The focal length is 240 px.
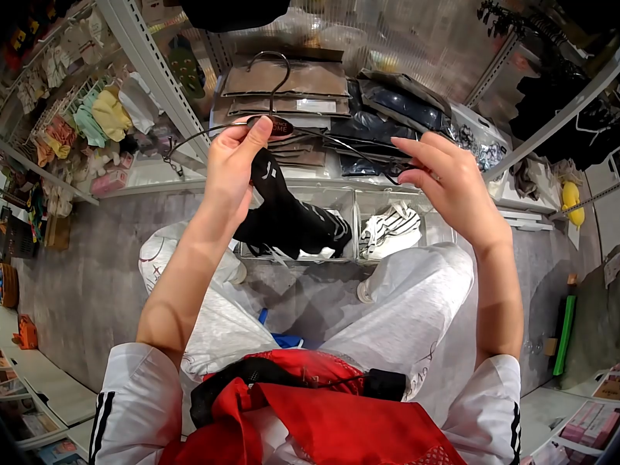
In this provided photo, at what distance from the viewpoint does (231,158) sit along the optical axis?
0.204 metres

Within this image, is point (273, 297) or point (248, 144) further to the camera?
point (273, 297)

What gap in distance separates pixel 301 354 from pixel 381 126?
0.586 metres

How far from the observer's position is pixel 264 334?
0.476 meters

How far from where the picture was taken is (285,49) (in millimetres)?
539

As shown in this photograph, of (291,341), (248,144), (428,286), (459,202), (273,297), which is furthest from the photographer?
(273,297)

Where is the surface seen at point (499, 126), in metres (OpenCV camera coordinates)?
(0.822, -0.465, 0.715)

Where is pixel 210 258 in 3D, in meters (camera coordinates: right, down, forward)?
(-0.108, 0.028, 0.243)

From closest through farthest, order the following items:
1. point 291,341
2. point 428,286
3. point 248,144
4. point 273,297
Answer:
point 248,144, point 428,286, point 291,341, point 273,297

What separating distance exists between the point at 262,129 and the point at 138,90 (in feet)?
1.708

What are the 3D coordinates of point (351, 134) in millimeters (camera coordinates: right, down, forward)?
(112, -268, 607)

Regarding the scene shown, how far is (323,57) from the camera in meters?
0.554

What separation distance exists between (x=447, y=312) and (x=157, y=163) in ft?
3.434

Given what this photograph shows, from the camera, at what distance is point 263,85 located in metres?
0.497

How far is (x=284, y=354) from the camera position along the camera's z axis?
396 millimetres

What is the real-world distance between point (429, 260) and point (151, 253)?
51.2 cm

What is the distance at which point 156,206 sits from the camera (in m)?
0.874

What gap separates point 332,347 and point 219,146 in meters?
0.421

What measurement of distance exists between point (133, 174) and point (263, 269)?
2.242 ft

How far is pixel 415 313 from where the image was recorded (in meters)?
0.368

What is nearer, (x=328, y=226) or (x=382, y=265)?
(x=328, y=226)

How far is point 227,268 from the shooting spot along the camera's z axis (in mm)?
592

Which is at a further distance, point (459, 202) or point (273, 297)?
point (273, 297)
